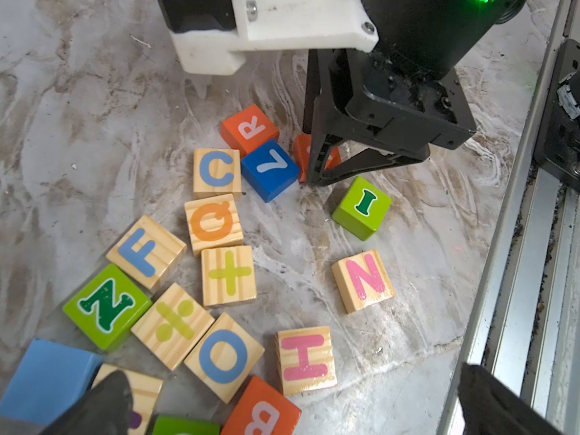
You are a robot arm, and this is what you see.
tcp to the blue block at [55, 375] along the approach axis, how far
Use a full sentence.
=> The gripper's remaining advance to be level with the blue block at [55, 375] is 3.7 centimeters.
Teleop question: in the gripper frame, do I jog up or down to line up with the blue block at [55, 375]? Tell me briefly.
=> It's down in the gripper's frame.
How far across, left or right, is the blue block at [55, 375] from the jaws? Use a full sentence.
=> Compared with the fingertips, the blue block at [55, 375] sits off to the side by 11.1 centimeters left.
